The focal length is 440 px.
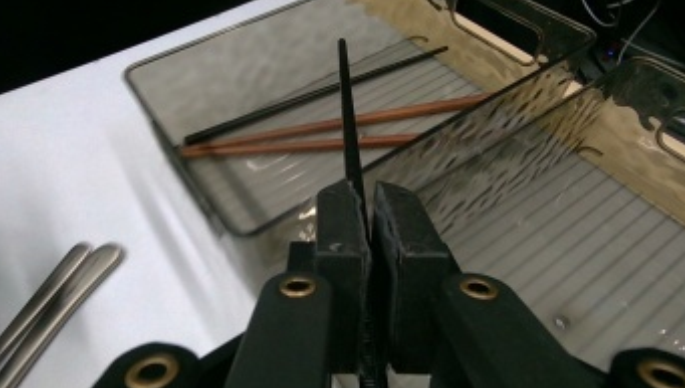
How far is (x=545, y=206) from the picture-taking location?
29.0 centimetres

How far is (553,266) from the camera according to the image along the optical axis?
0.263 metres

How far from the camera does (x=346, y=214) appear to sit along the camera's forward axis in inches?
3.46

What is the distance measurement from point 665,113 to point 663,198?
5.5cm

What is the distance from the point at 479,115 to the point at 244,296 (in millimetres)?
168

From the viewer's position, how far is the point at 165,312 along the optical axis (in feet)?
0.806

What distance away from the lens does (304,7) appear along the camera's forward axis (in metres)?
0.315

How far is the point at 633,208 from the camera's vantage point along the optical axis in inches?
11.37

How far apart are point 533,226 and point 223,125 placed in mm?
225

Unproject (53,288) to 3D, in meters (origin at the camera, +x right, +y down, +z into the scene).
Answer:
(-0.170, 0.056, 0.248)

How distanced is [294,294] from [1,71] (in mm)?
523

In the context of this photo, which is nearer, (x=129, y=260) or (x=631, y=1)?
(x=129, y=260)

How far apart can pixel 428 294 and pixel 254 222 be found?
8.63 inches

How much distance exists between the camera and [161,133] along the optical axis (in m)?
0.230

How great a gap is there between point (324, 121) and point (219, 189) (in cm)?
9.3

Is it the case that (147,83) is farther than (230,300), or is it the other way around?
(147,83)

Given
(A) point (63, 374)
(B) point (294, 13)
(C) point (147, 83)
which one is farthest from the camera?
(B) point (294, 13)

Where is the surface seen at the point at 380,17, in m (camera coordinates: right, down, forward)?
(0.032, -0.150, 0.368)

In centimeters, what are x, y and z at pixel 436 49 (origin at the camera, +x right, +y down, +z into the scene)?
(8.3, -12.8, 38.8)

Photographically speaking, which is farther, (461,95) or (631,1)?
(631,1)

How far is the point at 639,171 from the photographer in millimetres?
296

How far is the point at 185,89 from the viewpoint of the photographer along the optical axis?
29.7 centimetres

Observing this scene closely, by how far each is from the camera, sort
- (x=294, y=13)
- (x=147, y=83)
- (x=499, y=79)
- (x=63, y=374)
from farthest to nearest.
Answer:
(x=499, y=79)
(x=294, y=13)
(x=147, y=83)
(x=63, y=374)
